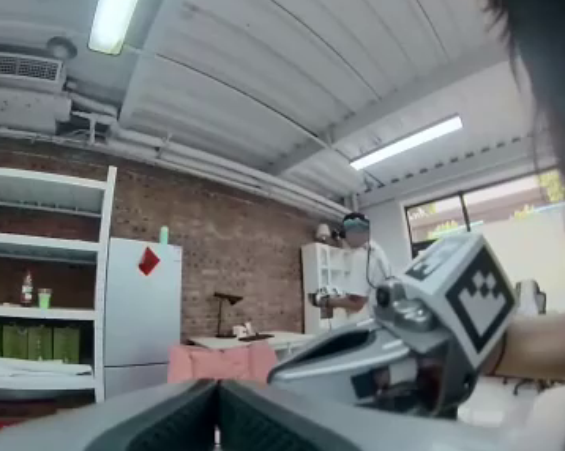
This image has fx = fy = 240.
Depth-wise, which is further back, pixel (56,137) or pixel (363,161)?
Answer: pixel (363,161)
need distance pixel (56,137) to pixel (267,219)
(Unit: meters) Digits only.
Answer: 2.67
distance camera pixel (322,346)
(Unit: meters) Digits only.
Answer: 0.20
distance pixel (404,90) and pixel (363,161)
(Unit: meters) Digits only.
Answer: 0.88
What's the z-distance of pixel (404,90) from the camera, in meters? Digits only.
Answer: 2.20
